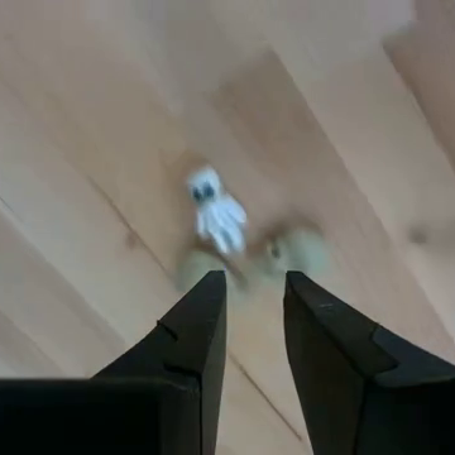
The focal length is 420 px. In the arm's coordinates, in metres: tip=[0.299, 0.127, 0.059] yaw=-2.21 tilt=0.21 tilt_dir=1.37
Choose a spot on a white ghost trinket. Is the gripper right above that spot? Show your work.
White ghost trinket: at (216, 216)
Going straight down, the gripper lands at: (281, 204)
Error right in the image ≈ -0.024 m
Error up in the image ≈ -0.003 m
Image right, in the arm's axes = (cos(yaw), sin(yaw)) = (cos(-2.21), sin(-2.21)) = (-0.597, -0.803)
Image up, in the arm's axes = (-sin(yaw), cos(yaw)) = (0.803, -0.597)
Move = error right × image right + error up × image up = -0.024 × (-0.597, -0.803) + (-0.003) × (0.803, -0.597) = (0.012, 0.021) m
Goal = tip + move = (0.299, 0.127) + (0.012, 0.021) = (0.311, 0.148) m
Length of the move = √(0.012² + 0.021²) = 0.024 m
Lined up (within 0.02 m)? 0.024 ≥ 0.02, so no
